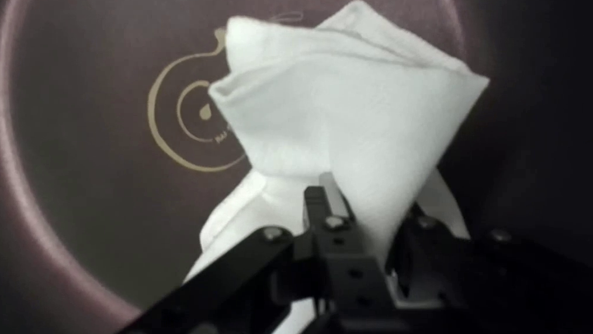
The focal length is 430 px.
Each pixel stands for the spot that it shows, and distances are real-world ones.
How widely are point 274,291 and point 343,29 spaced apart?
10.2 cm

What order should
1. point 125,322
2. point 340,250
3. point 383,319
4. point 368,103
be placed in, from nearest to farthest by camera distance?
point 383,319 → point 340,250 → point 368,103 → point 125,322

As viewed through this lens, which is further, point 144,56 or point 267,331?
point 144,56

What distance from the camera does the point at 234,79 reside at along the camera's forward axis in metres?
0.159

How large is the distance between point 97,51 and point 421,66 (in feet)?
0.521

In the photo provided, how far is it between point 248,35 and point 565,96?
0.112m

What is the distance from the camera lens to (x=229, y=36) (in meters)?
0.166

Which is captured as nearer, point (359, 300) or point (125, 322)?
point (359, 300)

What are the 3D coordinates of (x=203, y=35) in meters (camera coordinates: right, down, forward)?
(-0.044, -0.062, 0.198)

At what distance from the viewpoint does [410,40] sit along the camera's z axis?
15.6 cm

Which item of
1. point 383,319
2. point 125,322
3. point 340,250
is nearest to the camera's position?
point 383,319

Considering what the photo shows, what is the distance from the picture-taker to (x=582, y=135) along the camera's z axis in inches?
5.62

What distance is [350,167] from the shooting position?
14.6cm

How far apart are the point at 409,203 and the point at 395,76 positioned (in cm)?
4.1

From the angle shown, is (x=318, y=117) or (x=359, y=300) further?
(x=318, y=117)

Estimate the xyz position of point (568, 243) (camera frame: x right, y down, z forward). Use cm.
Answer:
(8.6, 2.4, 14.2)

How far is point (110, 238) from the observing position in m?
0.225

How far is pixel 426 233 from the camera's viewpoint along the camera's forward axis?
12.8 centimetres

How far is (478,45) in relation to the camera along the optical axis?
0.173m

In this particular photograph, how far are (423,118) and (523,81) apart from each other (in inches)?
2.13

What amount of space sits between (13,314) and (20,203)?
0.189ft

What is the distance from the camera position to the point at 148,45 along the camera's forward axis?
0.204 meters

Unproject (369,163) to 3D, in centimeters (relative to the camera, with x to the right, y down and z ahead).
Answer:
(2.4, -0.1, 14.1)
